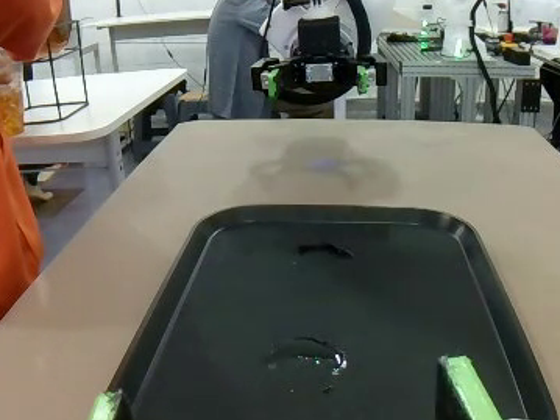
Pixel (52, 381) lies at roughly 34.6 cm from the camera.
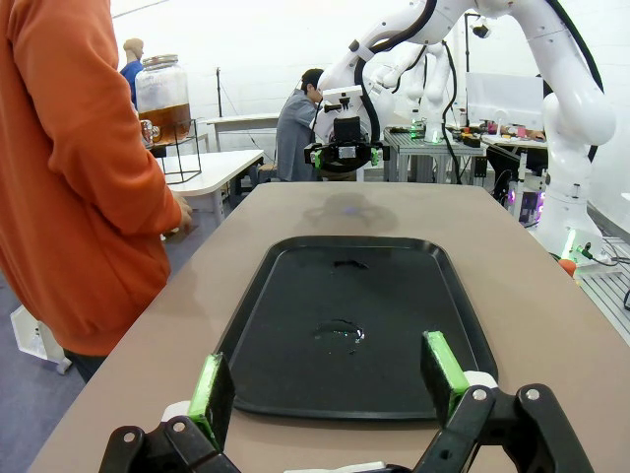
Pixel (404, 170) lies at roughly 259.7 cm from the camera.
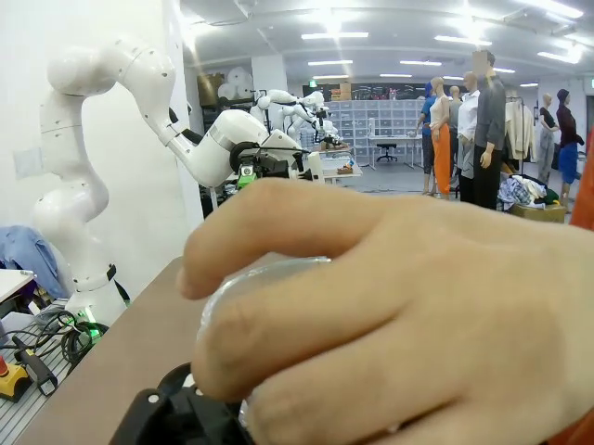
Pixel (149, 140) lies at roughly 167.7 cm from the camera.
